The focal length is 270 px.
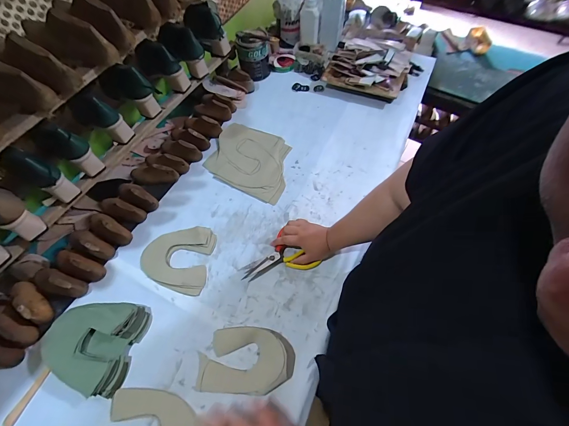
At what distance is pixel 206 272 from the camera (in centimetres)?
66.8

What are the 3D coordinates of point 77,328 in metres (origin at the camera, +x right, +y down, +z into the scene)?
(-0.434, 0.242, 0.574)

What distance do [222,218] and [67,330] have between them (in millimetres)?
404

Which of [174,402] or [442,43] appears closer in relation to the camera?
[174,402]

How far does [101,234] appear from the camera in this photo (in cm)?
70.2

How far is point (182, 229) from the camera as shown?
0.719 meters

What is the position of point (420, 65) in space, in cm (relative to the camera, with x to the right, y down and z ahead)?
(50.2, -54.5, 100.7)

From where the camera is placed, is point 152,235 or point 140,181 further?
point 140,181

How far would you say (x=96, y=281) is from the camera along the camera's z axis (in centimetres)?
66.9

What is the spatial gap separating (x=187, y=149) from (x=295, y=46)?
631 millimetres

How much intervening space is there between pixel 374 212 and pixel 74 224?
926mm

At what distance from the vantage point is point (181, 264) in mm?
681

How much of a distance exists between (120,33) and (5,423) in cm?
82.2

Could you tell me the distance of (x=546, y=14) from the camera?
897 mm

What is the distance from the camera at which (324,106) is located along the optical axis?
93.1cm

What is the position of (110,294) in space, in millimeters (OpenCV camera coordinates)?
(-415, 194, 652)

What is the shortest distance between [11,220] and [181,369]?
0.461 m

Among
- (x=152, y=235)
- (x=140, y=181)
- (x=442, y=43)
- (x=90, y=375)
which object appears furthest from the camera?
(x=442, y=43)

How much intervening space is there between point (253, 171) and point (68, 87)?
44.2 cm

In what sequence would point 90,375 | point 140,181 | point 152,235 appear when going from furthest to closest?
point 140,181
point 152,235
point 90,375

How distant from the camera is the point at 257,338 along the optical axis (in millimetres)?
591

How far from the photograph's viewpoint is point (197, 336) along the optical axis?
0.603 meters

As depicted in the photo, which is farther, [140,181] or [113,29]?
[140,181]
